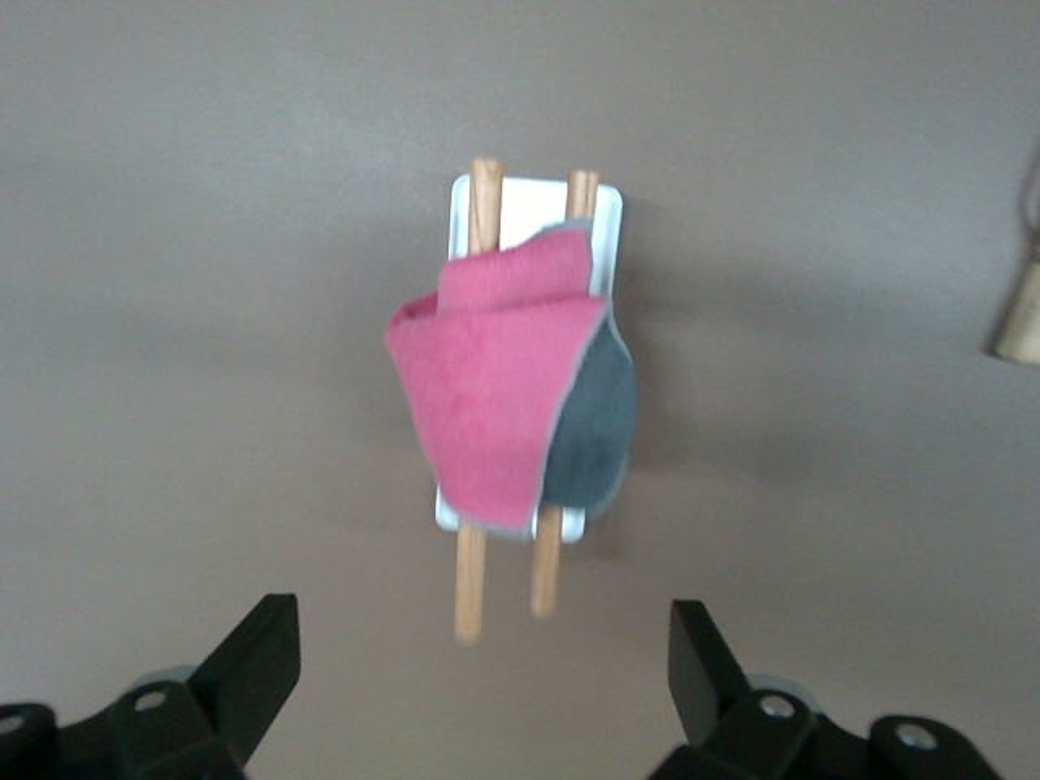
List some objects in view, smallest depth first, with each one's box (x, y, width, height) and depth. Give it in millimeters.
wooden stick: [455, 158, 49, 487], 277 mm
pink and gray cloth: [385, 223, 250, 310], 293 mm
wooden stick: [531, 171, 67, 448], 300 mm
white plastic tray: [436, 176, 186, 367], 393 mm

